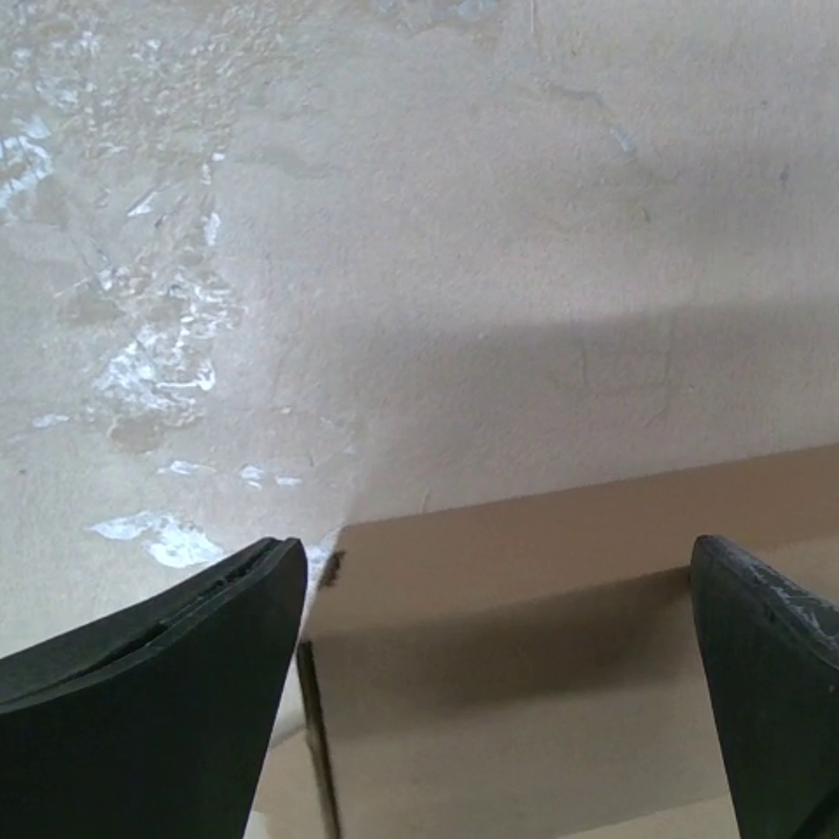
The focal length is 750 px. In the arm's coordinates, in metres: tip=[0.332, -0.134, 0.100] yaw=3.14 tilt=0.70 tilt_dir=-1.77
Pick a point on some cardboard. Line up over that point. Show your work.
Cardboard: pixel (509, 715)
Where the gripper would land: (460, 468)
Gap right in the image ≈ 0.001 m
Gap up in the image ≈ -0.028 m
Image right, in the arm's axes = (cos(yaw), sin(yaw)) = (cos(3.14), sin(3.14)) = (-1.000, 0.002)
Image up, in the arm's axes = (-sin(yaw), cos(yaw)) = (-0.002, -1.000)
Move = gap right × image right + gap up × image up = 0.001 × (-1.000, 0.002) + (-0.028) × (-0.002, -1.000) = (-0.001, 0.028) m
New position = tip + move = (0.332, -0.134) + (-0.001, 0.028) = (0.331, -0.106) m
Distance to move = √((-0.001)² + 0.028²) = 0.028 m
Lined up before moving (within 0.02 m)? 0.028 ≥ 0.02, so no
